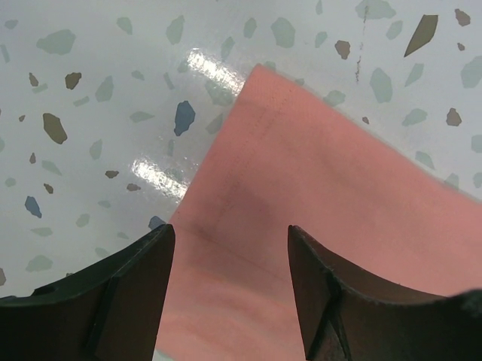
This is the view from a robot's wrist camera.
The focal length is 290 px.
Tell the distance of the fingers tips to the cloth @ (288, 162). In m, please. Number only. Answer: 0.061
